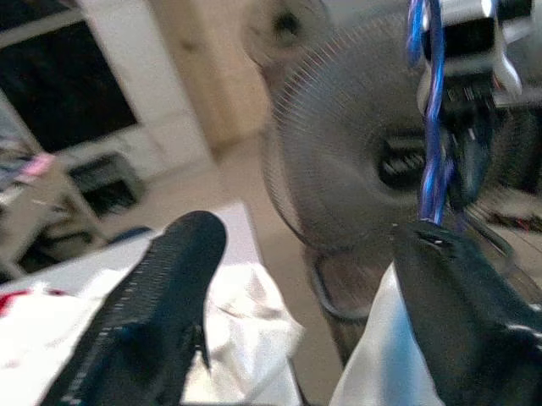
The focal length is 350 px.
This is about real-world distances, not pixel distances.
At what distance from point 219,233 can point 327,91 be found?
52.0 centimetres

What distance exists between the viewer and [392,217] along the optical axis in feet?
2.155

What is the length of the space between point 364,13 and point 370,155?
224 mm

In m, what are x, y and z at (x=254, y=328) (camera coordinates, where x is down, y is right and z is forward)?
(0.130, -0.020, 0.367)

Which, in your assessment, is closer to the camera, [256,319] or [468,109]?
[468,109]

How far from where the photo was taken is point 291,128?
60.1 centimetres

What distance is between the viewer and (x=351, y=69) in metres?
0.539

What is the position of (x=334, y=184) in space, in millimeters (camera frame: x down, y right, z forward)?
(-44, 116, 631)

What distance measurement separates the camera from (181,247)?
0.250 feet

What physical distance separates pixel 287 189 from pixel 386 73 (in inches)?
10.26

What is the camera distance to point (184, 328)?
6.8 cm

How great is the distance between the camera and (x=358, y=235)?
26.95 inches

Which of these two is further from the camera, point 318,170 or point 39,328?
point 318,170

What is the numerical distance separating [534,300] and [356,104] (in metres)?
0.521

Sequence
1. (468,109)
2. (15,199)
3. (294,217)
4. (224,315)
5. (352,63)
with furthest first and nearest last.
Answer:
1. (15,199)
2. (294,217)
3. (352,63)
4. (224,315)
5. (468,109)

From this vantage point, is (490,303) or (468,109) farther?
(468,109)

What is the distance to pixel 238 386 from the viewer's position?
1.099ft

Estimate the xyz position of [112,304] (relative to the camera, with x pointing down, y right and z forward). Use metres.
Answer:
(0.017, -0.029, 0.062)

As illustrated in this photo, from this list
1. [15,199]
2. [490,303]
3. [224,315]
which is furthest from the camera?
[15,199]

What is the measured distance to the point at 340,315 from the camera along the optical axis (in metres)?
0.735

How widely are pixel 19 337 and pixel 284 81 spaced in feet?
1.671

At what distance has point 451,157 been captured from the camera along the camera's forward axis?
0.718 ft

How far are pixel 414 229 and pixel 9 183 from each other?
1.399 m
